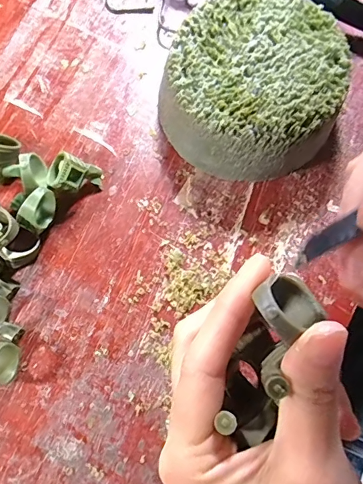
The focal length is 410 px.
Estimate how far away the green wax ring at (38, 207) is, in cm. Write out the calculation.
Opposite edges: (51, 190), (25, 228)
Actual span ~ 2.7 cm
Apparent span = sqrt((51 - 25)**2 + (228 - 190)**2) = 46 px
Distance = focal length * actual span / apparent span = 410 * 2.7 / 46 = 24.1 cm
